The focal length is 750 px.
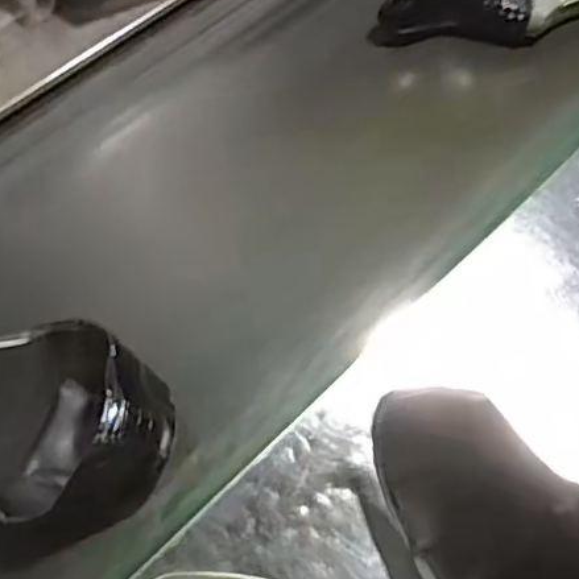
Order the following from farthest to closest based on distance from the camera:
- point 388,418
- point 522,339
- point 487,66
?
1. point 487,66
2. point 522,339
3. point 388,418

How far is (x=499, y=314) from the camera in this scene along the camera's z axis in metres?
0.714

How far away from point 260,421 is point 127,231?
0.421 metres

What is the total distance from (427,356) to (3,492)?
38.5cm

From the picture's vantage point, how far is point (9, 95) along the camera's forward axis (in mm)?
901

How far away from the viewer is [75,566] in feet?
1.990

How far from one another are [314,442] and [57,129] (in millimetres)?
540

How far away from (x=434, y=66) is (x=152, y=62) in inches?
14.32

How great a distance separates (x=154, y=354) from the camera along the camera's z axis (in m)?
1.037

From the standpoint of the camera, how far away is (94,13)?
93.8 cm

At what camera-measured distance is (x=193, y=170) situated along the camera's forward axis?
40.81 inches

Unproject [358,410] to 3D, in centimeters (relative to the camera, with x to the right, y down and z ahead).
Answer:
(6.0, 10.6, 65.1)

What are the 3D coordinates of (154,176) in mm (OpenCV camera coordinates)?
(-174, -147, 1017)

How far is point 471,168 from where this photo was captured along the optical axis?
1.040 metres

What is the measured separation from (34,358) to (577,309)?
20.14 inches

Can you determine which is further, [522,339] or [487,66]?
[487,66]

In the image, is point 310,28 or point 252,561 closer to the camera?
point 252,561

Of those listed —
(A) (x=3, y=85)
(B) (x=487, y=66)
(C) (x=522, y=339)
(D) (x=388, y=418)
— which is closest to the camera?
(D) (x=388, y=418)

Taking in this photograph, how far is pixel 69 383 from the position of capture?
0.701 metres

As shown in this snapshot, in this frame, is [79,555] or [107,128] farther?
[107,128]

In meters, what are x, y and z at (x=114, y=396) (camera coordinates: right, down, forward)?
(-0.137, 0.085, 0.602)

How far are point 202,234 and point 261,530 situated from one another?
0.537 m

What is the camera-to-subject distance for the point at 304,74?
104.6cm
